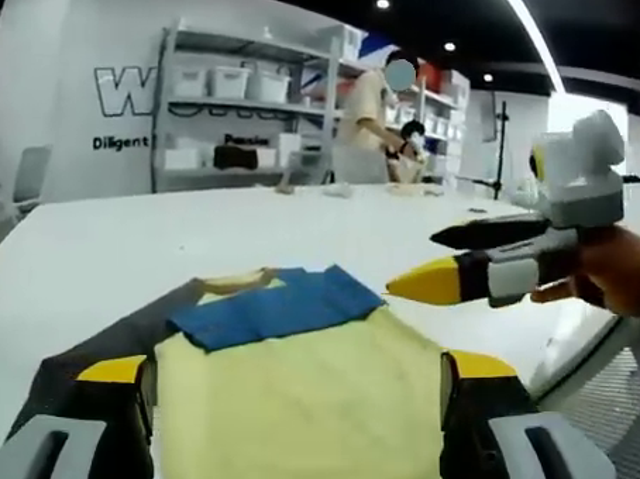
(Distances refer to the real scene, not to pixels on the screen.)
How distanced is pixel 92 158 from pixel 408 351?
2.73 metres

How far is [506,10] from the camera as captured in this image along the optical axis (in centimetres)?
234.0

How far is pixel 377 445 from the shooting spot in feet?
0.68

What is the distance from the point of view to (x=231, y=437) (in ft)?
0.66

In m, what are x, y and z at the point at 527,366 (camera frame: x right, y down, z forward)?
(0.274, 0.169, 0.295)

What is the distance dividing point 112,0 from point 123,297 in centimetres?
290.0

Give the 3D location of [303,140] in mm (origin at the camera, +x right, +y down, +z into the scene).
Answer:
(-152, -970, 2811)

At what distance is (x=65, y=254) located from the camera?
442mm

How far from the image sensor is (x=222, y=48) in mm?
2190

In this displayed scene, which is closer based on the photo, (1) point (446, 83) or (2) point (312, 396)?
(2) point (312, 396)

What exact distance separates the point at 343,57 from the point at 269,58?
29.84 inches

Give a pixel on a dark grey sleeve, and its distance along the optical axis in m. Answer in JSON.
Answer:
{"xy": [96, 350], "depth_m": 0.250}

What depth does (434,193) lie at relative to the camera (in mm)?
1611

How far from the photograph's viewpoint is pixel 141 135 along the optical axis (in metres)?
2.19

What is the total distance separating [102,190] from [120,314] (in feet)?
8.09

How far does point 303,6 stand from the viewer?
268.2 cm

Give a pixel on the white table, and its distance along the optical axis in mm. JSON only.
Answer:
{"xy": [124, 247], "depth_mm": 524}

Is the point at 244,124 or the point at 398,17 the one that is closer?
the point at 244,124

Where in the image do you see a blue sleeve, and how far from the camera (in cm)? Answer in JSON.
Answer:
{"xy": [279, 305], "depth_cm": 40.2}

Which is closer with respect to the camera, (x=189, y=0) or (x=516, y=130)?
(x=189, y=0)

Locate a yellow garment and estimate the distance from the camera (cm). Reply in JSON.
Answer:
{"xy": [293, 430], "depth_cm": 21.9}
